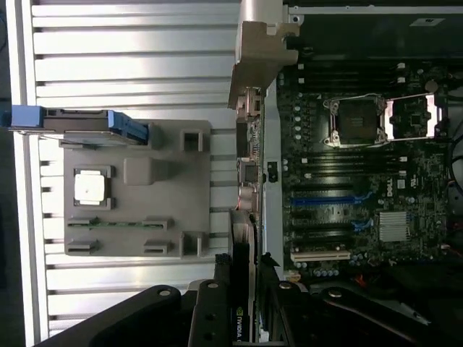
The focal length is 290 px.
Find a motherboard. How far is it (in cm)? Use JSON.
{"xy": [365, 142], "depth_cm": 42.3}
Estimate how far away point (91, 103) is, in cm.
43.2
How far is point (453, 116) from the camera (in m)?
0.434
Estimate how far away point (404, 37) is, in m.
0.346
